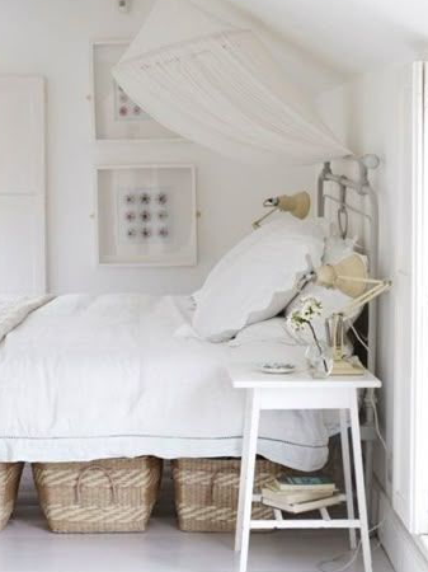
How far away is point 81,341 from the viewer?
4.30 m

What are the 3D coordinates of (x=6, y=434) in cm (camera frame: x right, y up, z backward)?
(-75, -54, -399)

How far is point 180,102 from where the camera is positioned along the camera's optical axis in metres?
4.67

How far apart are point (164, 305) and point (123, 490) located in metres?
1.38

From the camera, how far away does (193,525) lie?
4186 mm

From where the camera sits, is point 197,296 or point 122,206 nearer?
point 197,296

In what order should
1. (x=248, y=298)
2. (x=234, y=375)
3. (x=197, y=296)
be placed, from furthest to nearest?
(x=197, y=296) > (x=248, y=298) > (x=234, y=375)

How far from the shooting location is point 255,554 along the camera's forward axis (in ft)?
13.0

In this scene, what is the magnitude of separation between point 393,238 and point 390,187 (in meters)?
0.21

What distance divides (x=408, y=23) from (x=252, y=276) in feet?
4.26

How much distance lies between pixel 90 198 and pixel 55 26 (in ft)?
3.66

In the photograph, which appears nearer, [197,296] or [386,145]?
[386,145]

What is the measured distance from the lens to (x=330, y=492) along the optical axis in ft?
12.6

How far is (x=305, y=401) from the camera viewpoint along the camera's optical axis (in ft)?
12.1

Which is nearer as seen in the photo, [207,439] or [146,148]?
[207,439]

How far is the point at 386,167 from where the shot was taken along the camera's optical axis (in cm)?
407

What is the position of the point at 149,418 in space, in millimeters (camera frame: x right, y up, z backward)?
(-236, -483, -3999)

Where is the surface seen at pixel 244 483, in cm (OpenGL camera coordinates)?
(10, -67, -374)

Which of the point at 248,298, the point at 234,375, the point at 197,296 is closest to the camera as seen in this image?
the point at 234,375

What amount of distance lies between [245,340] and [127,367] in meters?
0.48

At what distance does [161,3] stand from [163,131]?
2232 mm

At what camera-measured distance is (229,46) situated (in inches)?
178

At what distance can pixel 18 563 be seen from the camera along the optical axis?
3.86m
